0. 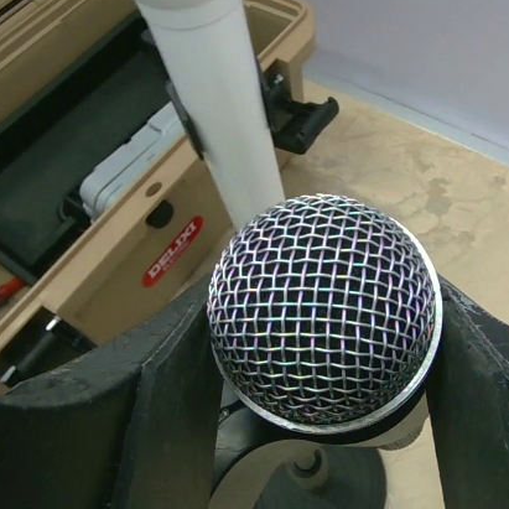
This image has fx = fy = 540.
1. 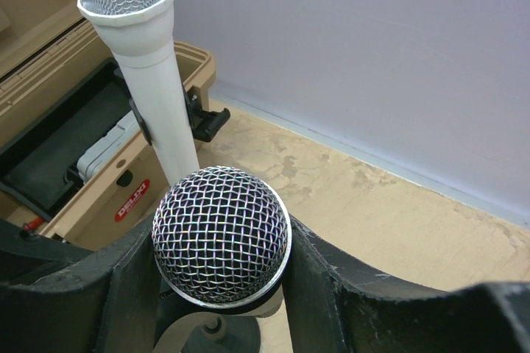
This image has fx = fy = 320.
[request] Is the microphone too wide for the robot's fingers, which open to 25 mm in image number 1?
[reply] Yes.
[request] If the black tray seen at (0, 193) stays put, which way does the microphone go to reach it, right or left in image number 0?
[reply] Left.
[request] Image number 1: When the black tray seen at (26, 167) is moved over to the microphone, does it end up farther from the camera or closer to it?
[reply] Closer.
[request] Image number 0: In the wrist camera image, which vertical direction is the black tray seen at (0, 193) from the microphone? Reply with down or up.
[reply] Up.
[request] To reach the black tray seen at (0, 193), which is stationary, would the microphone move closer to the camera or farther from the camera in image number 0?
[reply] Farther.
